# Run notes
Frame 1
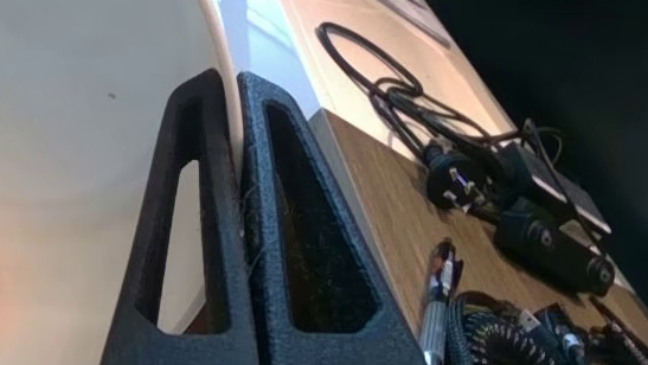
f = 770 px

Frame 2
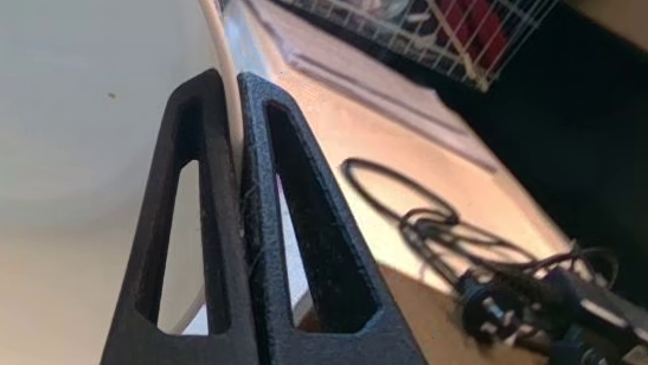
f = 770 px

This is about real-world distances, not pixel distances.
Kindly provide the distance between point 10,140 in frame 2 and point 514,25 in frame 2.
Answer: 91.0 cm
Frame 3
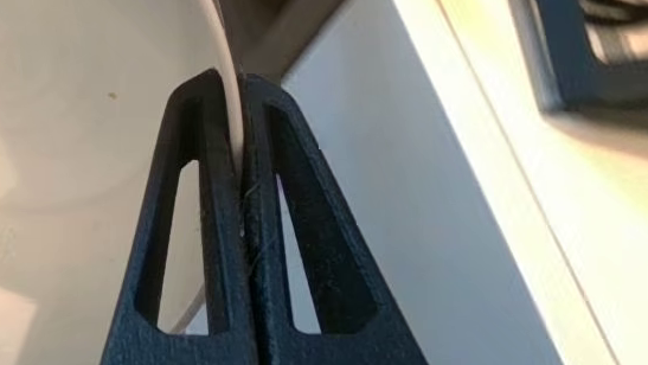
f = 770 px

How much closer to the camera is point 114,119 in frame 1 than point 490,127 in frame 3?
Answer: 12.3 cm
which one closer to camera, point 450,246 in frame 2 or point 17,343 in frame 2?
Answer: point 17,343 in frame 2
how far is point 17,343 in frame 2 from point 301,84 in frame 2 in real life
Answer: 56.6 cm
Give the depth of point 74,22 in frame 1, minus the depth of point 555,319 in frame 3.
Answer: -10.6 cm
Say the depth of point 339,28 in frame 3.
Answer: 31.9 cm
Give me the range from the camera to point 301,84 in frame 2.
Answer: 70.8 cm
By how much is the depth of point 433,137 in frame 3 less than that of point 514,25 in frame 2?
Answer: 71.6 cm
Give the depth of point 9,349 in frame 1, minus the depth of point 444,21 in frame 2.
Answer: -79.4 cm
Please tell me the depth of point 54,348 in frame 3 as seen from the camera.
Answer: 16.0 cm
